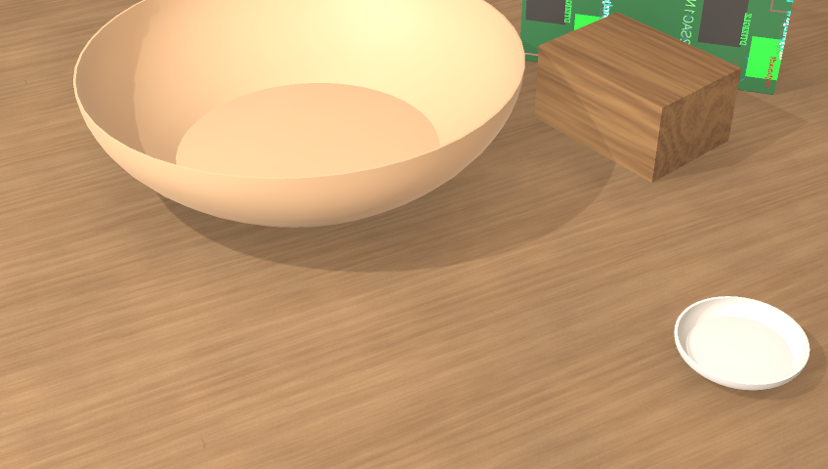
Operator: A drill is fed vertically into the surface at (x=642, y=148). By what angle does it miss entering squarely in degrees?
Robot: 90
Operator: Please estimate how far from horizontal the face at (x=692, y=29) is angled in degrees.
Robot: 90
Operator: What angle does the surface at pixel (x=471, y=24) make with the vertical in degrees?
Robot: 21
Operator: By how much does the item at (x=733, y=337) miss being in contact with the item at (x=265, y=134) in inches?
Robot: 4
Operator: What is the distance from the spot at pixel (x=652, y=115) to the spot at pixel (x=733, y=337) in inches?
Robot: 5
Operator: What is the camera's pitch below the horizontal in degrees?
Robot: 37
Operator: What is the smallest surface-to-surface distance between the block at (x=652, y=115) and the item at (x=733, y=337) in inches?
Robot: 4
